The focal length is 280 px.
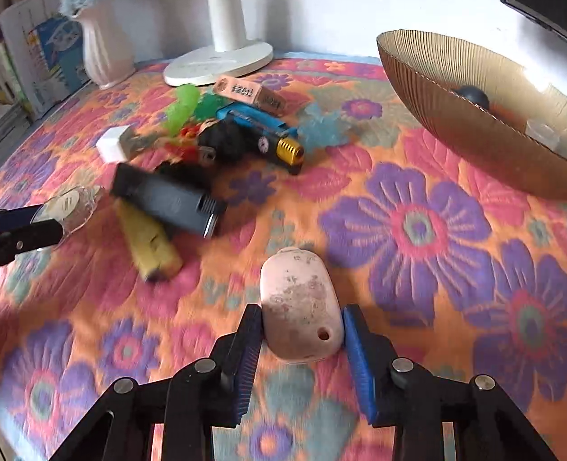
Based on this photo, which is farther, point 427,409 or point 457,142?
point 457,142

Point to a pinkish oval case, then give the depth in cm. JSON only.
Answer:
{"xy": [301, 305], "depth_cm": 11.5}

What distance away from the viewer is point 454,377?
0.098 metres

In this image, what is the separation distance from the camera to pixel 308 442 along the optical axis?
0.089 meters

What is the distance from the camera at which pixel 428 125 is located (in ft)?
0.560

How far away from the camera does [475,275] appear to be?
0.129 m

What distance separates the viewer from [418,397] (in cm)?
5.6

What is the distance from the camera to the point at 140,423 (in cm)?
5.6

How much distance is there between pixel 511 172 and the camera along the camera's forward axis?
12.8 centimetres

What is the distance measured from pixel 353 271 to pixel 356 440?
0.273ft

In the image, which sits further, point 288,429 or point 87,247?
point 87,247

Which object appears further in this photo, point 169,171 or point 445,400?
point 169,171

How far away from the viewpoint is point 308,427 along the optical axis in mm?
94

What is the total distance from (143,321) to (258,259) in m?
0.072

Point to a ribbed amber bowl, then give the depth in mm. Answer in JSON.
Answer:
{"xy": [499, 125], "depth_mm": 106}

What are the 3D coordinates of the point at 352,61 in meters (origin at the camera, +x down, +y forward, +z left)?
(-0.224, 0.310, -0.087)

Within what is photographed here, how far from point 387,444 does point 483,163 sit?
0.175 m

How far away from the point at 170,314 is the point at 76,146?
26.6cm

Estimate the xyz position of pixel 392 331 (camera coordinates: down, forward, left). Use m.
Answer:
(0.047, 0.117, -0.051)
